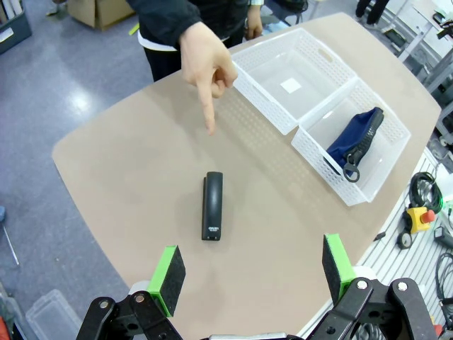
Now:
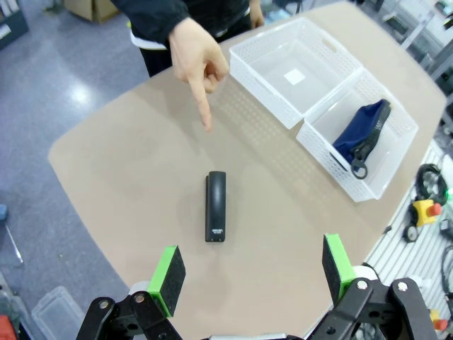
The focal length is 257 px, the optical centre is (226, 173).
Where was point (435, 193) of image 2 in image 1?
[429, 200]
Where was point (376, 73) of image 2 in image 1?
[371, 83]
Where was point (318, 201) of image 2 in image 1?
[312, 204]
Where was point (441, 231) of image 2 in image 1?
[435, 238]
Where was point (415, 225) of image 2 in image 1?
[409, 232]
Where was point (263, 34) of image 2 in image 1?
[262, 43]
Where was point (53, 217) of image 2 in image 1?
[51, 221]
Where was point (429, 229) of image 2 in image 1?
[423, 235]
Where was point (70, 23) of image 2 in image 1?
[73, 29]
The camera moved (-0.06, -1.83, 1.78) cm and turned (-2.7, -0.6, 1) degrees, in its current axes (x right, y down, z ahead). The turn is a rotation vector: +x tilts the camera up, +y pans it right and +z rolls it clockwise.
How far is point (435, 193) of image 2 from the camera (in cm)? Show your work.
Match in image 1: (429, 200)
Lens distortion: too large to triangulate
Depth ≈ 70.5 cm
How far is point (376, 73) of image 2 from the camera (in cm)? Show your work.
Match in image 1: (371, 83)
Lens distortion: too large to triangulate
Depth ≈ 67.6 cm
